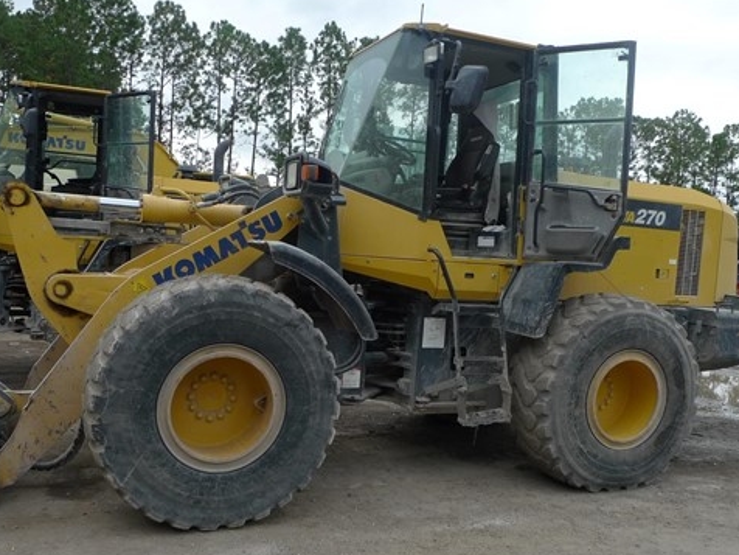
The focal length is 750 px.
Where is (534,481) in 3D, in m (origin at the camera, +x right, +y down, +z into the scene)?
(1.07, 1.32, 4.87)

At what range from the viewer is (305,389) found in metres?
3.73

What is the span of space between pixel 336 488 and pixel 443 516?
0.69 m

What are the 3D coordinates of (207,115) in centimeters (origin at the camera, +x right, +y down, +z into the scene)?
(-769, -763, 3546)

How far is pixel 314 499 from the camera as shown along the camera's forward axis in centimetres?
417

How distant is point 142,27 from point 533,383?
30.1m

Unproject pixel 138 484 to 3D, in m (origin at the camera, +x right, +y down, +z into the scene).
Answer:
(-1.06, 0.95, 3.38)

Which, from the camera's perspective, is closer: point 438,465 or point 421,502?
point 421,502

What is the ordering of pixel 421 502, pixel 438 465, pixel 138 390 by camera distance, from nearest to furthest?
pixel 138 390 → pixel 421 502 → pixel 438 465

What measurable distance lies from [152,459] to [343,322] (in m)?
1.38

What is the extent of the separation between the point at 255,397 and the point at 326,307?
2.32 feet

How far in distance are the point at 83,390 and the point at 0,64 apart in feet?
103

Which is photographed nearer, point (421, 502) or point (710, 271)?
point (421, 502)

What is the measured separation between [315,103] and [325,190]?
29288mm

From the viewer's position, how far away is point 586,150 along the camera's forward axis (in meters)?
4.87

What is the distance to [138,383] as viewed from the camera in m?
3.42

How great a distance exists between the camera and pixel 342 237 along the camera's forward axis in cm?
451

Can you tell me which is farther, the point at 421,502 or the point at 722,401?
the point at 722,401

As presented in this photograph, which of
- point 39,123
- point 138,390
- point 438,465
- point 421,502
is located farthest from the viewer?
point 39,123

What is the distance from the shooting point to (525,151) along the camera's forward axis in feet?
15.9

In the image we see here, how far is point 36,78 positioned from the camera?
26.7 meters

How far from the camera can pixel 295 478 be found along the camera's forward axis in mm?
3699

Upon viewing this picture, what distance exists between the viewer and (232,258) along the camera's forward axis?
13.4 feet
